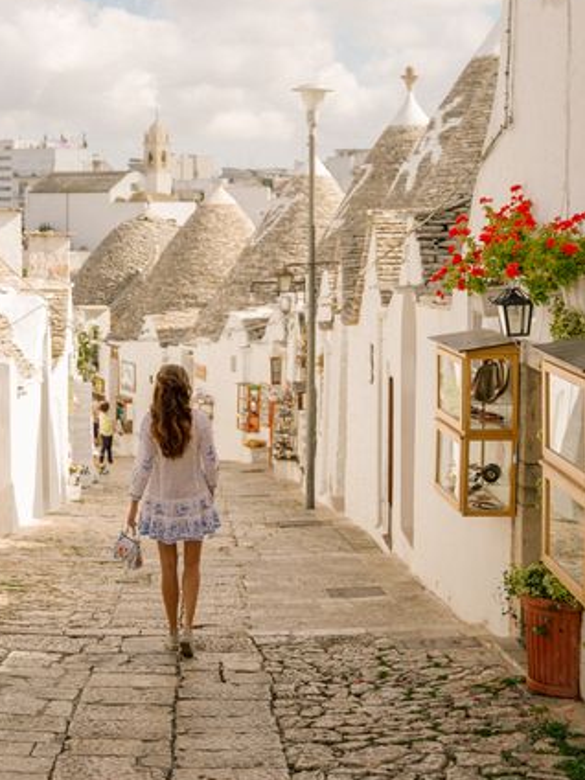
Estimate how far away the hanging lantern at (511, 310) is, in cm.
631.6
